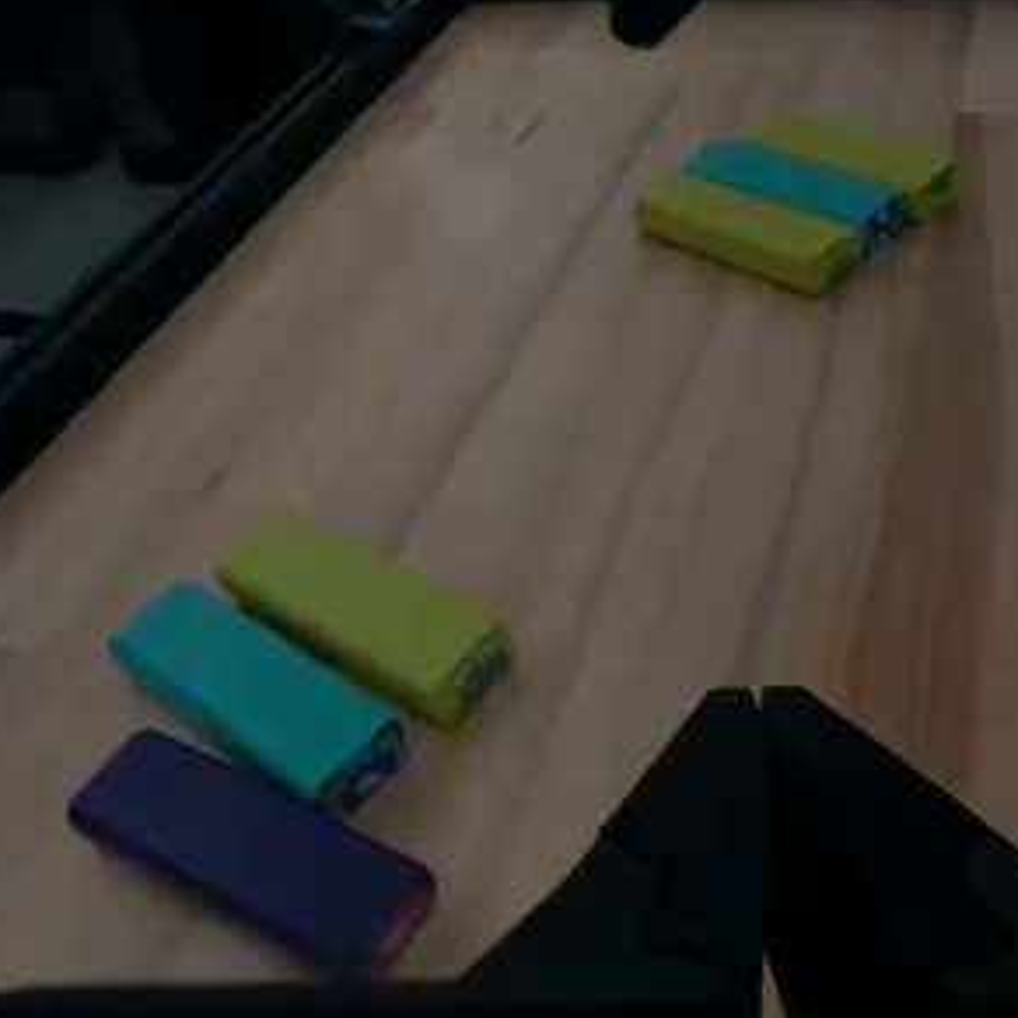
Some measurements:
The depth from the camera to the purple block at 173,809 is 22.3 cm.
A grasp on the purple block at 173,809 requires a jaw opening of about 2.4 cm.
